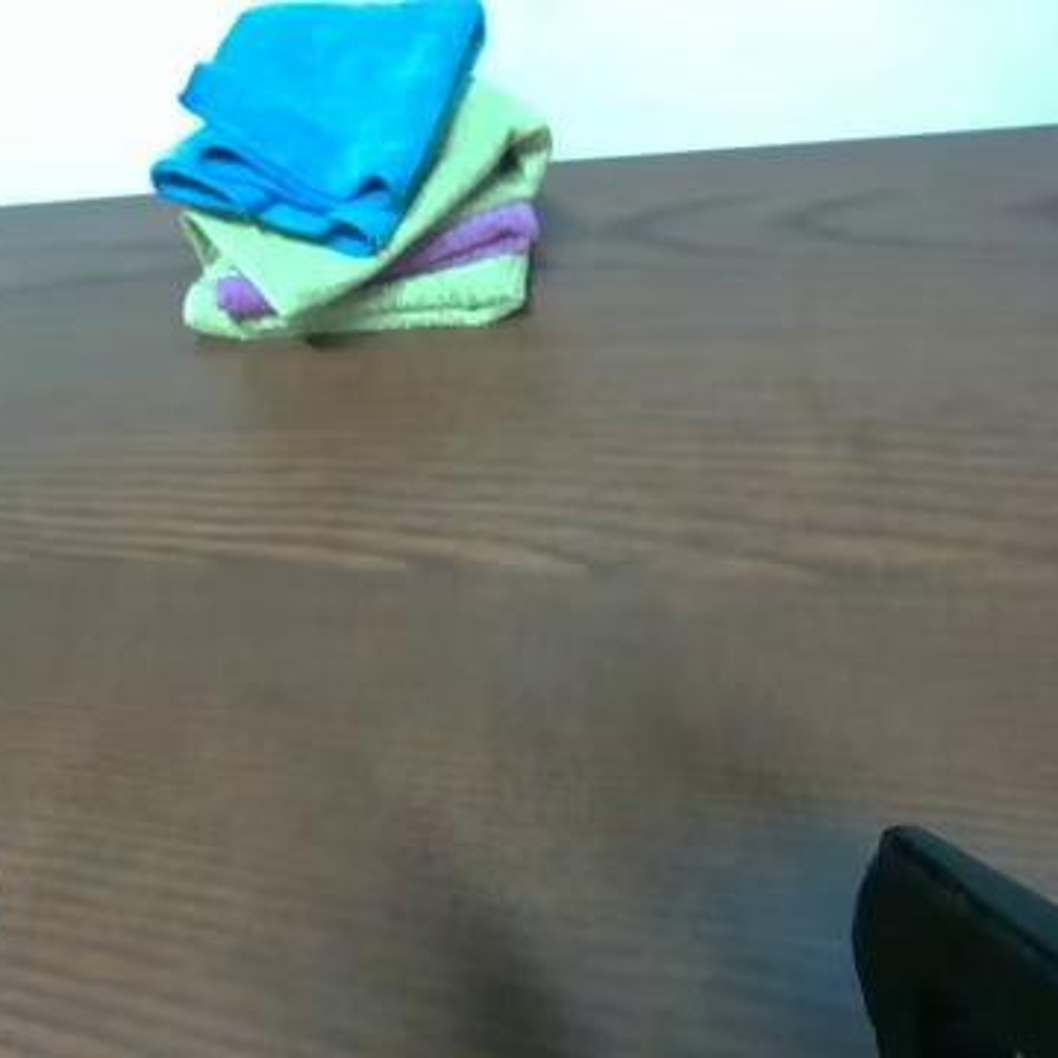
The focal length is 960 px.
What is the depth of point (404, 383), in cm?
42.4
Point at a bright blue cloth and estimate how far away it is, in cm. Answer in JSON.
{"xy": [330, 86], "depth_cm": 43.3}
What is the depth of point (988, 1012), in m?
0.075
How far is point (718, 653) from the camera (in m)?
0.287
